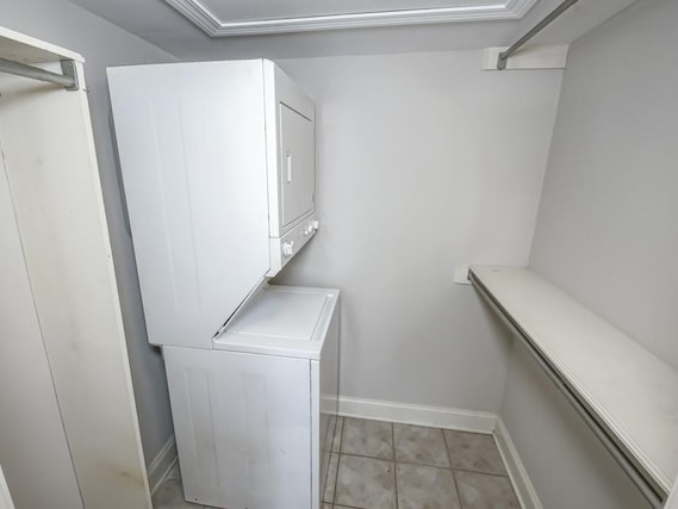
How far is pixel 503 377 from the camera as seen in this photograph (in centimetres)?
199

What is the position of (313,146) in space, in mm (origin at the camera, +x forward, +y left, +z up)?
(1673, 132, 559)

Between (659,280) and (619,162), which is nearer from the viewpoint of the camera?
(659,280)

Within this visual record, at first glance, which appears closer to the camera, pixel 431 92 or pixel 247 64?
pixel 247 64

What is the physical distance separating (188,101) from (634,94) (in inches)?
57.7

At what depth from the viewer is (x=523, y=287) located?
1.51m

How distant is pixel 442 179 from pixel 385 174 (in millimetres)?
300

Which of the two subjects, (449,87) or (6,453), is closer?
(6,453)

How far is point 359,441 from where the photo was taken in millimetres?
1954

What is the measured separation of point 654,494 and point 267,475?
4.23ft

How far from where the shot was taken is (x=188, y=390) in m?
1.36

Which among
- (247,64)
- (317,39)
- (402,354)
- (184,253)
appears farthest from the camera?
(402,354)

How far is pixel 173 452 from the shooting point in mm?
1740

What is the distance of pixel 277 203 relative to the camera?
3.59 feet

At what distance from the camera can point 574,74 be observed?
1.47 metres

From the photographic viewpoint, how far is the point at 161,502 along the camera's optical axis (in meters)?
1.55

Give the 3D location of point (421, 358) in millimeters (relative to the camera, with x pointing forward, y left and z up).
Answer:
(2011, -497, -631)

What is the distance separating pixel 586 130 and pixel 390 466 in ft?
6.12

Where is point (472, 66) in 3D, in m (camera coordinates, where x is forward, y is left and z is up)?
(1.61, -0.64, 0.91)

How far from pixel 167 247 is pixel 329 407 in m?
1.08

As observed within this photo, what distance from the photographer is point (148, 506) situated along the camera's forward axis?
1.19 meters

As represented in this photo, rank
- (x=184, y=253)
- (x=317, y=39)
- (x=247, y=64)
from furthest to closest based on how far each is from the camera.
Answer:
(x=317, y=39), (x=184, y=253), (x=247, y=64)

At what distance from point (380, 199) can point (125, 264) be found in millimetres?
1271
